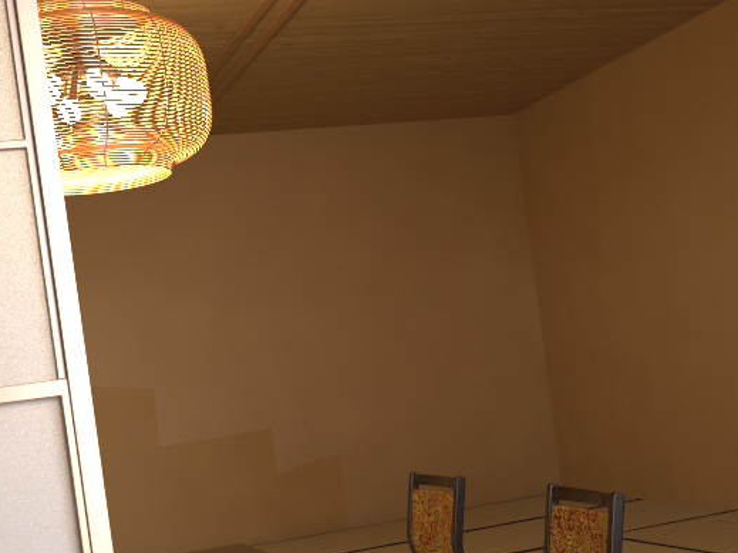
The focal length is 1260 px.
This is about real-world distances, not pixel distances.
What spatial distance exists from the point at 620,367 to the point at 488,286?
117 centimetres

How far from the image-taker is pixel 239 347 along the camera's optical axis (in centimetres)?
765

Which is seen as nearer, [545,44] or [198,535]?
[545,44]

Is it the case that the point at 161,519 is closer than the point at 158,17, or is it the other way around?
the point at 158,17

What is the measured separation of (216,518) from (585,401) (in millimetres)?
2397

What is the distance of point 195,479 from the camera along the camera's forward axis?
746cm

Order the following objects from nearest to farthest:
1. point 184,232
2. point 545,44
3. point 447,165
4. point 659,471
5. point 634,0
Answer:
point 634,0 → point 545,44 → point 659,471 → point 184,232 → point 447,165

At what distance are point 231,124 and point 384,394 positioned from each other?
6.27ft

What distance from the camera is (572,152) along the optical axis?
25.5 feet

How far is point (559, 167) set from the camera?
7.92m

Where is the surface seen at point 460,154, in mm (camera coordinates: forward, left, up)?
(8278, -587, 783)

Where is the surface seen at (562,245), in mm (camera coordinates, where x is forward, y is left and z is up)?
(7969, -1209, 191)

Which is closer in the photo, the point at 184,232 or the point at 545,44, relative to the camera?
the point at 545,44

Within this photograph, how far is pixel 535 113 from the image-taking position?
815 centimetres

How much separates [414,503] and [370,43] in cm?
235

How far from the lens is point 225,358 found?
7.61 metres

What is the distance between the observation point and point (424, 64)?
6.70 metres

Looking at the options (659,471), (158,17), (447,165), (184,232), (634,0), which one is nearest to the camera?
(158,17)

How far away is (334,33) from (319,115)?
1.77 metres

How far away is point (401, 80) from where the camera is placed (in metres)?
6.98

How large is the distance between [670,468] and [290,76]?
9.83ft

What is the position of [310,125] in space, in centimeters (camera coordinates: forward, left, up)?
(788, 36, 92)

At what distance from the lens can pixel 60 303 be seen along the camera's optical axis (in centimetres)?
150
